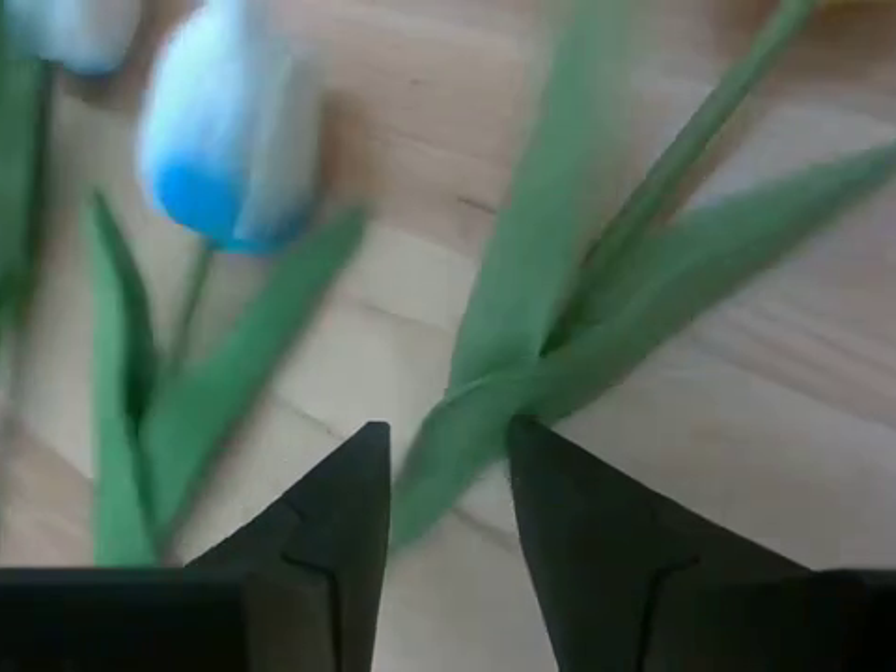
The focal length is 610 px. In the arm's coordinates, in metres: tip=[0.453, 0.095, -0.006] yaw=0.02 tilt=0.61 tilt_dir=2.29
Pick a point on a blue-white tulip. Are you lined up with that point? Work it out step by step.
Blue-white tulip: pixel (224, 139)
Spot straight below the gripper: (453, 441)
Error right in the picture ≈ -0.034 m
Error up in the picture ≈ 0.053 m
Picture right, in the arm's axes = (cos(yaw), sin(yaw)) = (cos(0.02), sin(0.02)) = (1.000, 0.020)
Picture up, in the arm's axes = (-sin(yaw), cos(yaw)) = (-0.020, 1.000)
Move = error right × picture right + error up × picture up = -0.034 × (1.000, 0.020) + 0.053 × (-0.020, 1.000) = (-0.035, 0.052) m
Target = tip + move = (0.453, 0.095) + (-0.035, 0.052) = (0.418, 0.147) m
Distance to move = √((-0.035)² + 0.052²) = 0.063 m
Lined up (within 0.02 m)? 0.063 ≥ 0.02, so no
